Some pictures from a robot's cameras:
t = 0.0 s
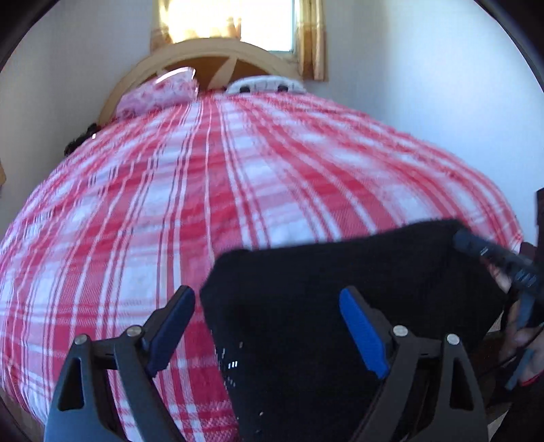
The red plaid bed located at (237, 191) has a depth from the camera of 10.5 inches.
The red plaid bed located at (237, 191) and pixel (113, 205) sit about 8.3 inches from each other.
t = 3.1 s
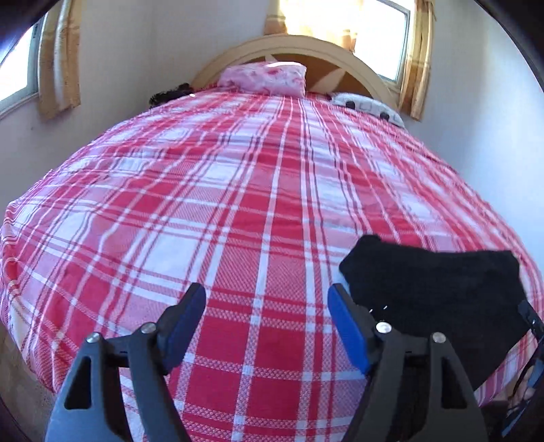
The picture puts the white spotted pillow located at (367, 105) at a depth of 44.7 inches.
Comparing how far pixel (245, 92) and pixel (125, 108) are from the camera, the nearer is pixel (245, 92).
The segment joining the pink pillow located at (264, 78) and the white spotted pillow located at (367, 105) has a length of 29.0 inches.
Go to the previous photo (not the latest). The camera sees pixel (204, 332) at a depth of 5.8 inches.
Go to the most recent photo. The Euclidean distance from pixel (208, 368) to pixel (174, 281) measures 3.0 inches.
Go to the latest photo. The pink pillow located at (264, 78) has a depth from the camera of 39.2 inches.
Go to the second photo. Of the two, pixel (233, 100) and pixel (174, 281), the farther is pixel (233, 100).
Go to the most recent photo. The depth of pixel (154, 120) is 19.4 inches.
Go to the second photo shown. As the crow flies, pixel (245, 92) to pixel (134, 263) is 48.2 inches.
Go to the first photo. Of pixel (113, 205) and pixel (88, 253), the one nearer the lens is pixel (88, 253).
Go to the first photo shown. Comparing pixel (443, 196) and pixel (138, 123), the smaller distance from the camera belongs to pixel (443, 196).
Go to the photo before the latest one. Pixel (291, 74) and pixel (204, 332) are 77.4 inches apart.
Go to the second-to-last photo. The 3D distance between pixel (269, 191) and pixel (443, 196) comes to 10.8 inches.
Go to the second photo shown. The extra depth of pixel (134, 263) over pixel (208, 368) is 1.8 inches.
